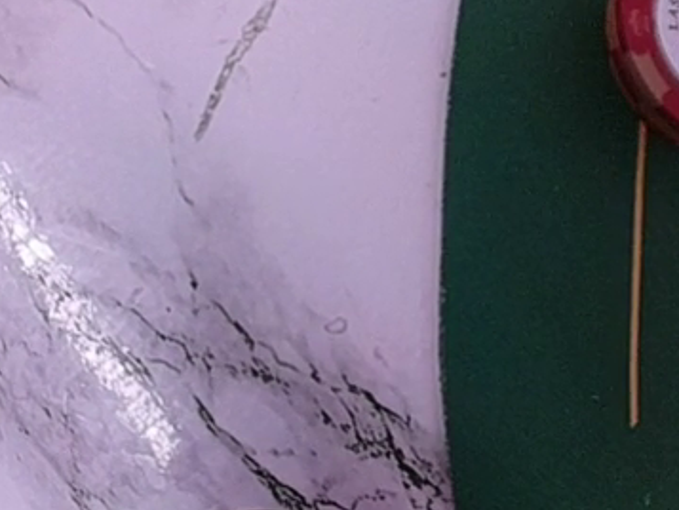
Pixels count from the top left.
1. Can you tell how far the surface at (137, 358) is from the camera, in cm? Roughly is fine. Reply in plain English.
11cm from the camera.
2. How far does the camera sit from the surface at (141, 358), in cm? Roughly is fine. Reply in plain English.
Somewhere near 11cm.
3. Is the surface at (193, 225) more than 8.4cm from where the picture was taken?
yes
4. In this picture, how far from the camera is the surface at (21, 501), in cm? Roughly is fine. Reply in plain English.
Around 11cm.
